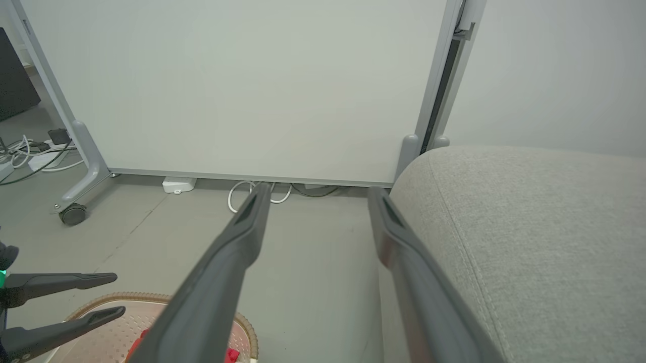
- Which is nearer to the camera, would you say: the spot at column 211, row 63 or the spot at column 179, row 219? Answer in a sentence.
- The spot at column 211, row 63 is the nearer one.
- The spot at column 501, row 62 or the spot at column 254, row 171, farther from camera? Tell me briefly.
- the spot at column 254, row 171
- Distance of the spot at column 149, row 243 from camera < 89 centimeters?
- Yes.
